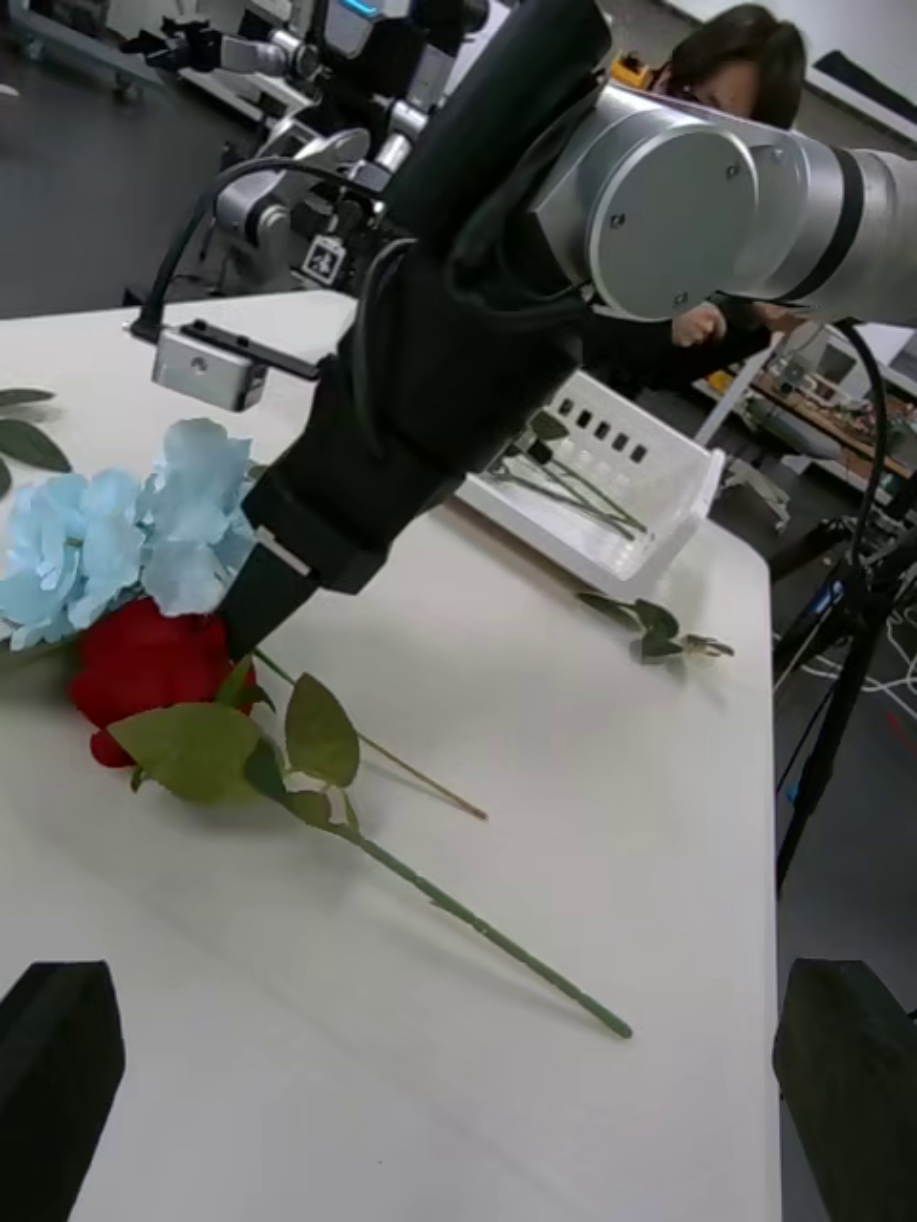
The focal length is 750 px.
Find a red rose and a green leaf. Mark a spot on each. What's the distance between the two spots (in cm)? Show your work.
Red rose: at (138, 655), depth ≈ 31.7 cm
Green leaf: at (319, 736), depth ≈ 34.3 cm
Offset in the image plane ≈ 8.2 cm
Depth offset = 34.3 - 31.7 = 2.6 cm
Total distance = √(offset in the image plane² + depth offset²) = √(8.2² + 2.6²) = 8.6 cm
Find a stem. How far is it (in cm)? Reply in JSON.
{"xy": [373, 850], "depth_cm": 36.4}
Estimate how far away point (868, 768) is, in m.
2.350
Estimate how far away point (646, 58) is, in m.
4.571
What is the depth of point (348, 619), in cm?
51.2
